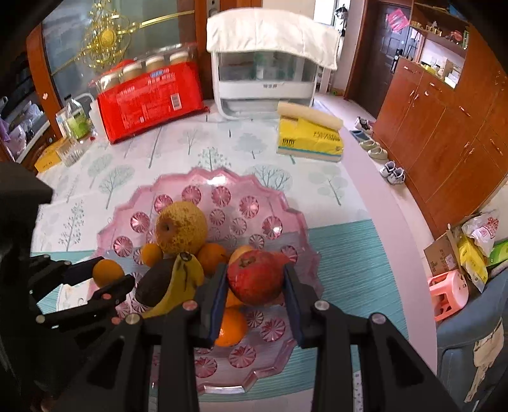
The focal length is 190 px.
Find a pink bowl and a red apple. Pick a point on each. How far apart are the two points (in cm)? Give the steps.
Pink bowl: pixel (244, 212), depth ~ 26.2 cm
Red apple: pixel (254, 276), depth ~ 10.1 cm
Difference in the image plane ~ 4.2 cm
Depth difference = 26.2 - 10.1 = 16.1 cm
Straight-line distance = sqrt(difference in the image plane**2 + depth difference**2) = sqrt(4.2**2 + 16.1**2) = 16.6 cm
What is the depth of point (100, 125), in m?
0.419
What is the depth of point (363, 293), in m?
0.235
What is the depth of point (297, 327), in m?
0.074
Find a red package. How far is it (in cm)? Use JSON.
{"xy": [166, 93], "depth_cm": 38.8}
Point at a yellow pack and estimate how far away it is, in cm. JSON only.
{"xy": [302, 138], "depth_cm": 34.4}
